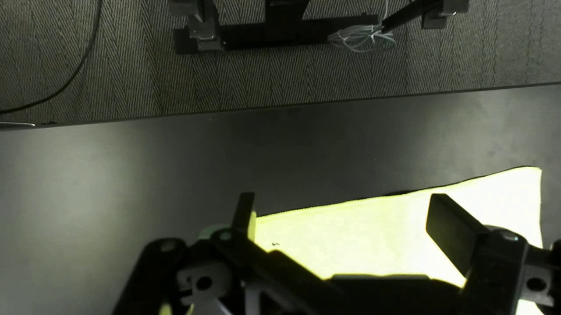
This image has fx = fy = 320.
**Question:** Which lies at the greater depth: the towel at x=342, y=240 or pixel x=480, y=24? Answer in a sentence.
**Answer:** I'd go with pixel x=480, y=24.

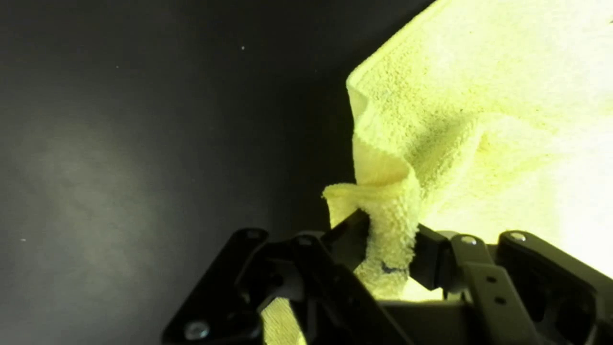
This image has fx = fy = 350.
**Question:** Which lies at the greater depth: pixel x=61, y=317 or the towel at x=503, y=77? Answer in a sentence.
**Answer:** I'd go with pixel x=61, y=317.

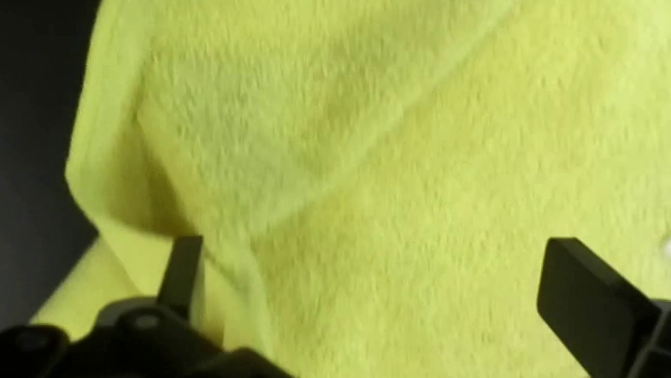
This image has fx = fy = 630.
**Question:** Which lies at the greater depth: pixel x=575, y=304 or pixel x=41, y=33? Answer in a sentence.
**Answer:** I'd go with pixel x=41, y=33.

